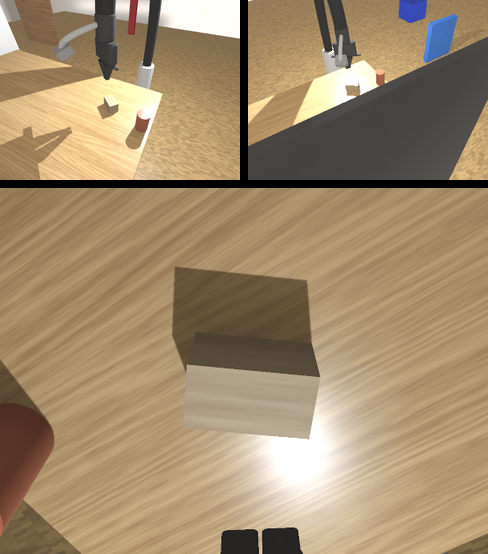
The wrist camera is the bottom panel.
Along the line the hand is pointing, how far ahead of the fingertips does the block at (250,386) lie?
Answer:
4.1 inches ahead.
